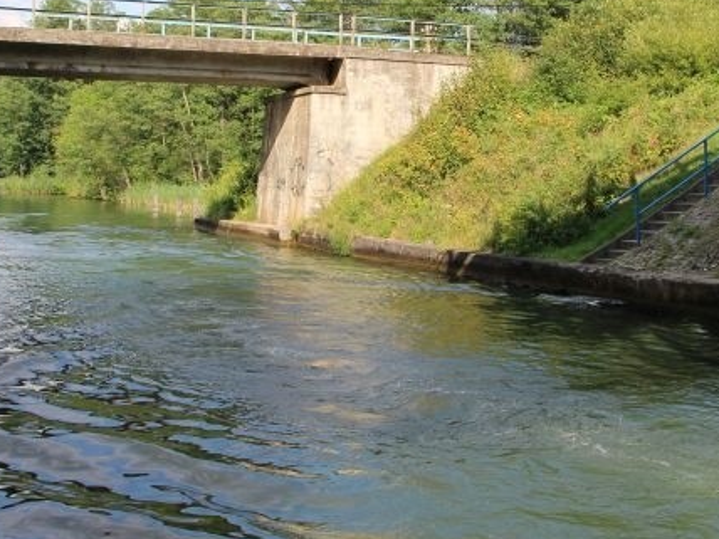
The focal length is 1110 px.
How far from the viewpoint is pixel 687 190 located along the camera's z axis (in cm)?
2247

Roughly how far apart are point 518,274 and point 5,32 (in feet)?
58.2

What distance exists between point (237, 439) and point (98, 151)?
2494 inches

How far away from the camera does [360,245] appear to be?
97.8ft

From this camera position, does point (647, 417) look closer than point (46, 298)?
Yes

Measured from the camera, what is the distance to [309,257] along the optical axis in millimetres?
29091

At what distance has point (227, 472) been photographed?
8.35 meters

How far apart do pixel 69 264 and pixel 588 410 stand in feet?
54.9

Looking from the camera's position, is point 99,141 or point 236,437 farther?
point 99,141

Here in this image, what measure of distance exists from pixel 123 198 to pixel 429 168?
3558 centimetres

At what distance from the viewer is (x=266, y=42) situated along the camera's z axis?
113 ft

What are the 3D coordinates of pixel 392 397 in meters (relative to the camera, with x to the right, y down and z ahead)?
(0.33, 1.28, 11.23)

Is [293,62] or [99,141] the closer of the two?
[293,62]

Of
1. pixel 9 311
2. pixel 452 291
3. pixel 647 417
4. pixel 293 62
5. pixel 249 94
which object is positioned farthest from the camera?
pixel 249 94

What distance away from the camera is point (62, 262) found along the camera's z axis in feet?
82.6

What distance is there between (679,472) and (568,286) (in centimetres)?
1246

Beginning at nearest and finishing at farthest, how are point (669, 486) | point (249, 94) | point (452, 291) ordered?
1. point (669, 486)
2. point (452, 291)
3. point (249, 94)

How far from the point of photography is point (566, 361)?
13.2 metres

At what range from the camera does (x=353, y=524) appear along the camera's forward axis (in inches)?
285

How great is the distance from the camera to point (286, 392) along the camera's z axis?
37.4ft

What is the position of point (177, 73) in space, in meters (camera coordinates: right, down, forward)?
(-5.79, -6.24, 35.01)

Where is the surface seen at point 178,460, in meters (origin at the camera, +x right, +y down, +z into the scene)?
(-1.39, 1.47, 8.65)

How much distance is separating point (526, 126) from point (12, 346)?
65.9 feet
